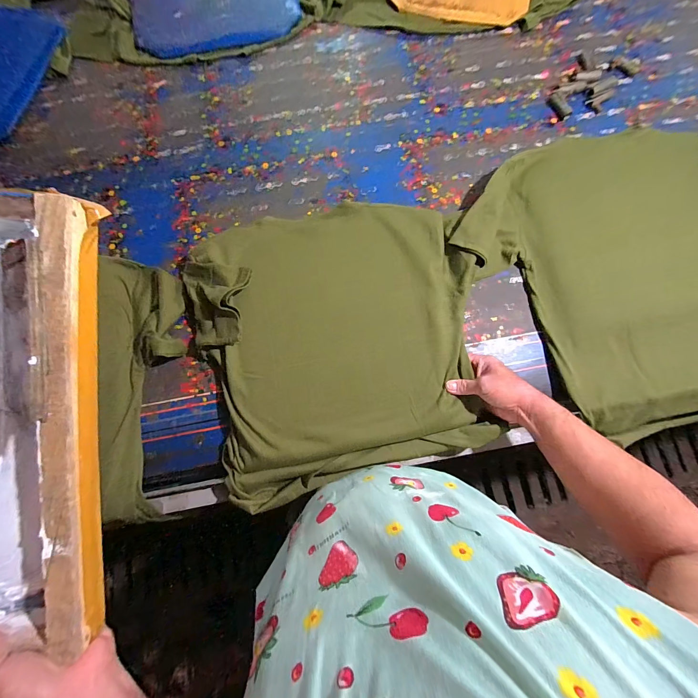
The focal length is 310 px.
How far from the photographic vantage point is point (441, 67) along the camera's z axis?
2.366 feet

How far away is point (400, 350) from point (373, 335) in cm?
5.4

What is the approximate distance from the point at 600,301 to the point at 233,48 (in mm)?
963

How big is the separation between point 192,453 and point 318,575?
1.069 ft

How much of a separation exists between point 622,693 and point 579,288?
562mm

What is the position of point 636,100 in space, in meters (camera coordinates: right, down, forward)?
(0.664, -0.574, 0.720)

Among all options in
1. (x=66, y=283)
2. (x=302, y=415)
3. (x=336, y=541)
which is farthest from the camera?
(x=302, y=415)

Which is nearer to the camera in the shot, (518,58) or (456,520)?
(456,520)

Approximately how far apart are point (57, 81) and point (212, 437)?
902 millimetres

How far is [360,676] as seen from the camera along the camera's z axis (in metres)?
0.211

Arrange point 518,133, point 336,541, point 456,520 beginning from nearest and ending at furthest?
point 456,520 < point 336,541 < point 518,133

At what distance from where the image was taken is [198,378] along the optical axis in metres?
0.559

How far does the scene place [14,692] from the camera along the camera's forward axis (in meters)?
0.256

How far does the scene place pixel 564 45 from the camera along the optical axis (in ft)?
2.525

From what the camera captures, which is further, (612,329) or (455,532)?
(612,329)

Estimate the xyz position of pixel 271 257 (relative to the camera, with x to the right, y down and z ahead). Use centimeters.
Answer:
(-14.5, -17.1, 58.0)

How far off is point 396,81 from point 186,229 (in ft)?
1.898

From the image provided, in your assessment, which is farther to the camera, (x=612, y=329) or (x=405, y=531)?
(x=612, y=329)

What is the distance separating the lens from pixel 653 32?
759 mm

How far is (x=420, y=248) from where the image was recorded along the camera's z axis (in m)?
0.562

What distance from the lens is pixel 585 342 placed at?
1.806ft

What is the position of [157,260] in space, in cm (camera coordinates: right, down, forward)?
(-37.6, -17.4, 61.1)

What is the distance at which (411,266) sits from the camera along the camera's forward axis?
558 millimetres
